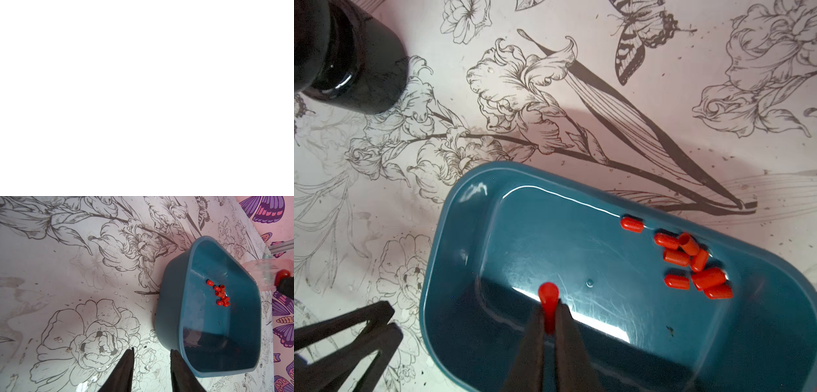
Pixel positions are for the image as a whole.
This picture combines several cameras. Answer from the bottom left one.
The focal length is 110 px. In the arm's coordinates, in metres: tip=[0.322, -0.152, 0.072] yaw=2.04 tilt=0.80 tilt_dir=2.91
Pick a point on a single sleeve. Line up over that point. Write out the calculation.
Single sleeve: at (282, 275)
Where the gripper would land: (126, 338)
Offset right in the picture: about 0.344 m
Offset up in the picture: about 0.105 m
Picture right, in the arm's axes = (cos(yaw), sin(yaw)) = (cos(2.04), sin(2.04)) = (-0.452, 0.892)
Picture up, in the arm's axes = (-sin(yaw), cos(yaw)) = (-0.892, -0.452)
Move = offset right * picture right + offset up * picture up = 0.344 * (-0.452, 0.892) + 0.105 * (-0.892, -0.452) = (-0.249, 0.259) m
New position = tip + move = (0.322, -0.152) + (-0.249, 0.259) = (0.073, 0.107) m
Length of the move = sqrt((-0.249)^2 + 0.259^2) = 0.359 m
Lined up to begin with (within 0.02 m)? 0.359 >= 0.02, so no
